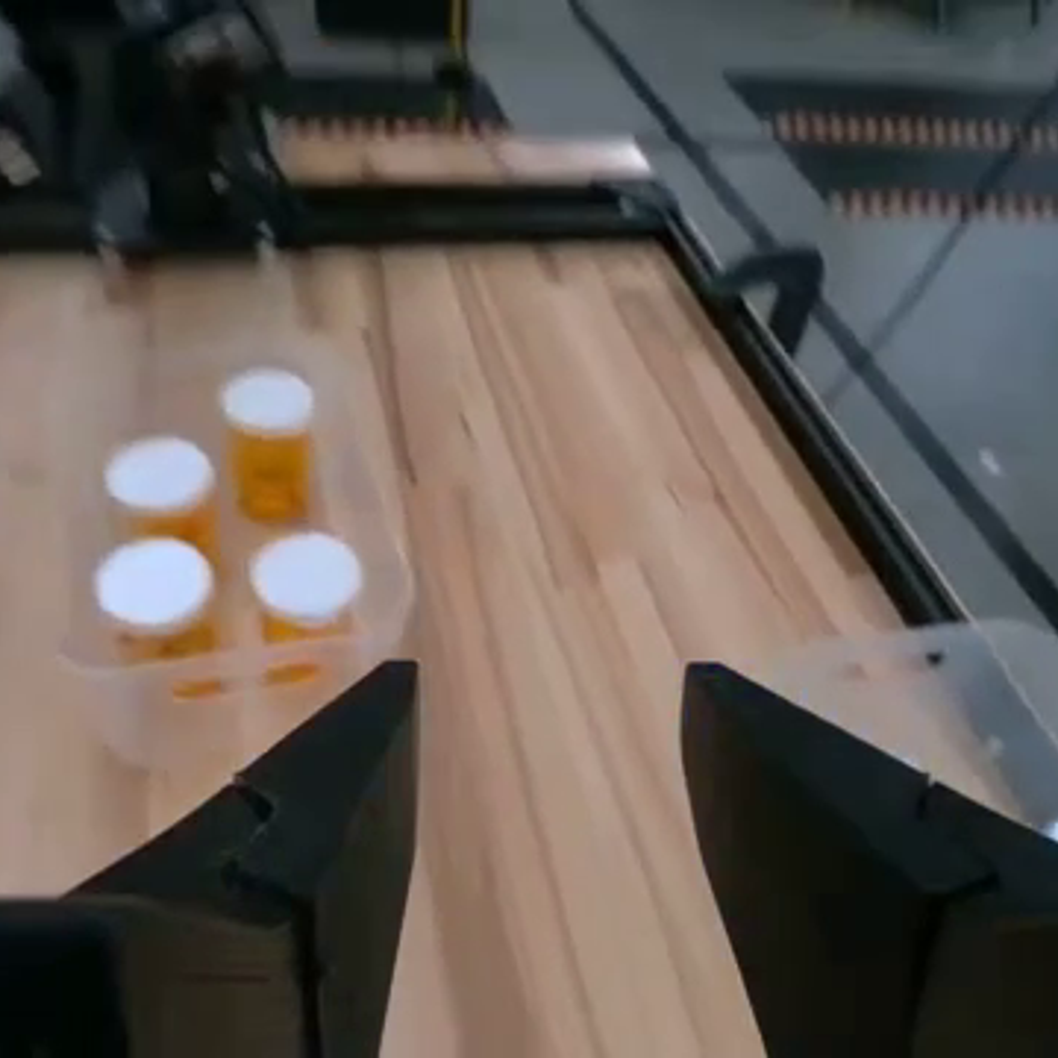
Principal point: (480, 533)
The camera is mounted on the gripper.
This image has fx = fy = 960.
How many m is the small white-capped medicine bottle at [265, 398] from the camera along each axis? The axes are x forward, y right, z up; give signed x, y, z.
Answer:
(0.464, -0.101, 0.065)
